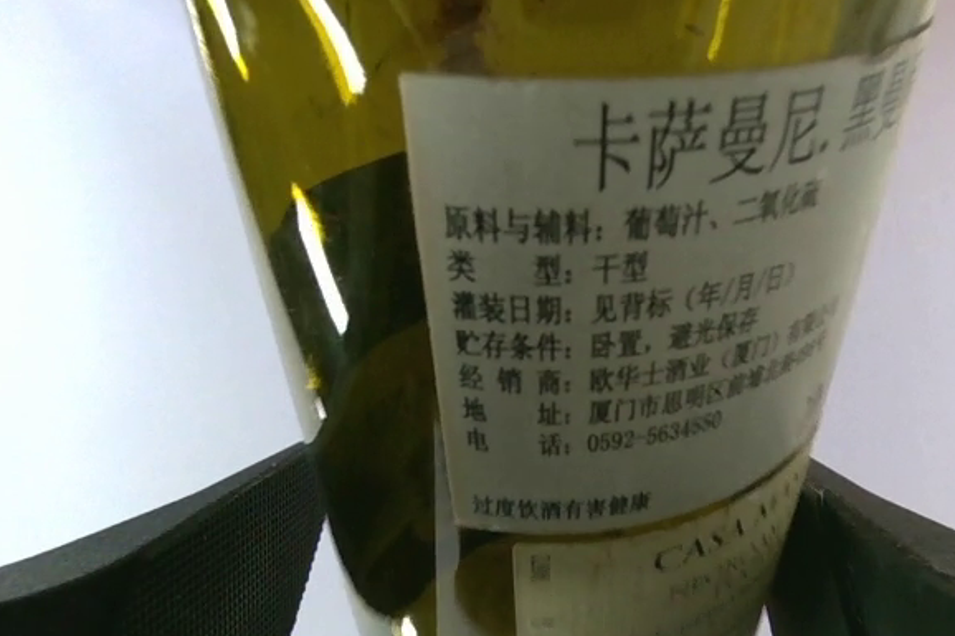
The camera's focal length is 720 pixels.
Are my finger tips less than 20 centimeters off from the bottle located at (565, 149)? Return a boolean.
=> true
